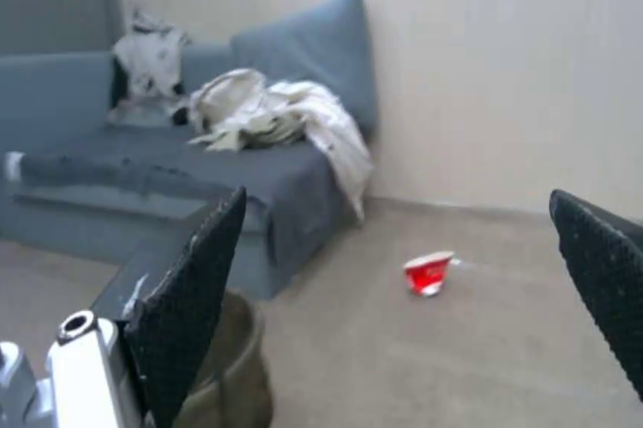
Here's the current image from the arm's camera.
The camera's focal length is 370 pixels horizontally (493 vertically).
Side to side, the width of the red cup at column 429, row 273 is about 12.4 centimetres.
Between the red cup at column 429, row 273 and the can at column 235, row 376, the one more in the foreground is the can.
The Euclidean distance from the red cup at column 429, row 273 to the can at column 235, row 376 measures 68.9 centimetres.
